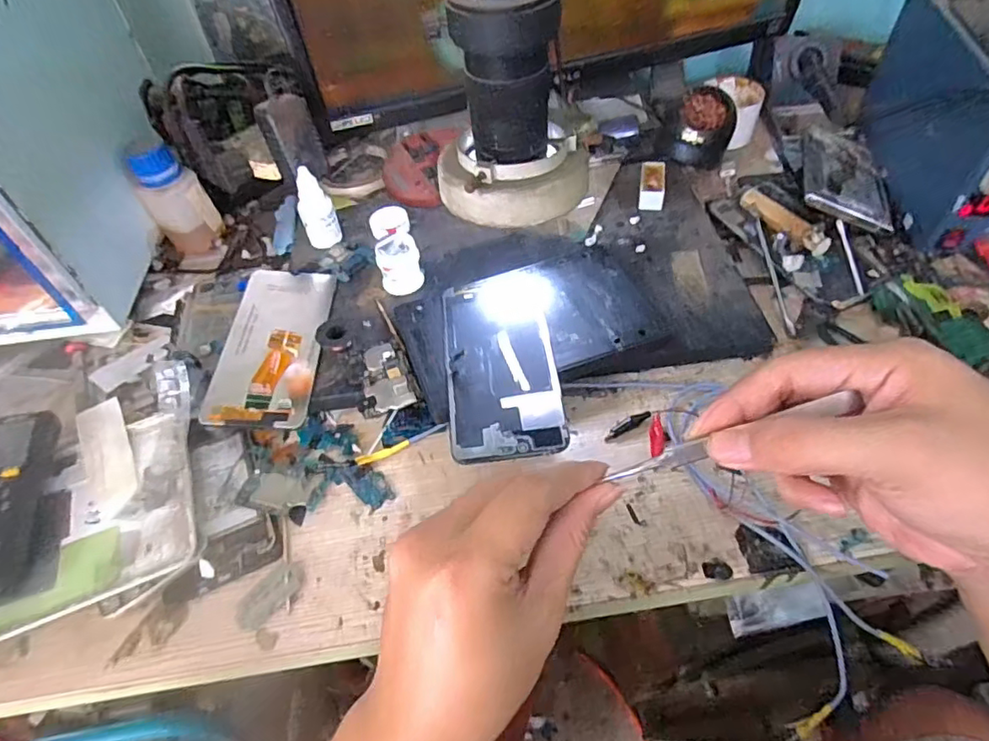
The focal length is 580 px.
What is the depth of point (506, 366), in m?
0.403
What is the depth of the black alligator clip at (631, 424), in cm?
40.0
